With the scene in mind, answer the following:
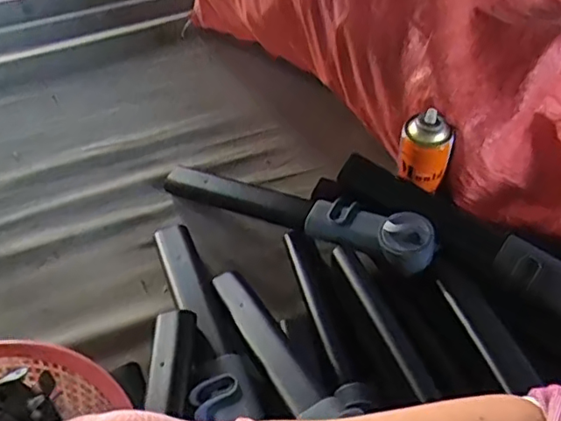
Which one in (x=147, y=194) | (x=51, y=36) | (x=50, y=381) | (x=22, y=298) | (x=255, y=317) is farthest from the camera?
(x=51, y=36)

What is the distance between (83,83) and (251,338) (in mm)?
637

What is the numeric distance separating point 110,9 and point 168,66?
0.602 ft

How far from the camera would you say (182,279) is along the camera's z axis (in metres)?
0.739

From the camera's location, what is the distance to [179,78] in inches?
43.53

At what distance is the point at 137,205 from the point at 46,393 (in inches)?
12.74

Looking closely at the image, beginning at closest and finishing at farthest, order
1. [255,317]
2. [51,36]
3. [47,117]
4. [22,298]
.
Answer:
1. [255,317]
2. [22,298]
3. [47,117]
4. [51,36]

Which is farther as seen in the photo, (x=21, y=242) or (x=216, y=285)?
(x=21, y=242)

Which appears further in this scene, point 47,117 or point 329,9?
point 47,117

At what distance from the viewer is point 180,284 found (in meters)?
0.736

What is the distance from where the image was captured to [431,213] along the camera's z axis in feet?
2.540

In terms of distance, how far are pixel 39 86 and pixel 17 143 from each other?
0.464 feet

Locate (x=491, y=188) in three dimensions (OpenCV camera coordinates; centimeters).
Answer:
(28.1, -2.9, 77.4)

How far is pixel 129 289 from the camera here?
0.778 m

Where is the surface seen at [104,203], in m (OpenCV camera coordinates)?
(-0.260, -0.010, 0.886)

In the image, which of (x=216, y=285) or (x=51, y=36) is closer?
(x=216, y=285)

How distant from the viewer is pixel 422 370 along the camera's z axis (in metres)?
0.630

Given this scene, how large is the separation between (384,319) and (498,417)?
0.346m

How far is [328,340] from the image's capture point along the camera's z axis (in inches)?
27.08

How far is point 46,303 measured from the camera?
0.767 meters

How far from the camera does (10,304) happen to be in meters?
0.761

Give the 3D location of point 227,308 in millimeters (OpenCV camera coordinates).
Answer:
(-63, 119, 717)

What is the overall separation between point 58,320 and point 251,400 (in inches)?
11.58
